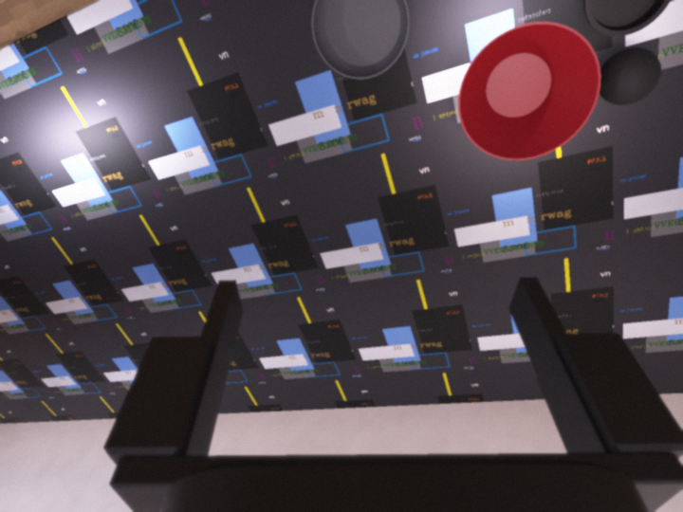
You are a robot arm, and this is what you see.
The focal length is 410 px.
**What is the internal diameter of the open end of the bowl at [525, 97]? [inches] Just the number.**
4

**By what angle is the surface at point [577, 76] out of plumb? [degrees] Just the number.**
30

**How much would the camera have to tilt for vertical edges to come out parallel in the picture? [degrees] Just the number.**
55

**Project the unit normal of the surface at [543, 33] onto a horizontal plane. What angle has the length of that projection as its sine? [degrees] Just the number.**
61

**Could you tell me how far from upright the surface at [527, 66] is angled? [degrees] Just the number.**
90

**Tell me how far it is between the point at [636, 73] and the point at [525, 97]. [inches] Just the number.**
3

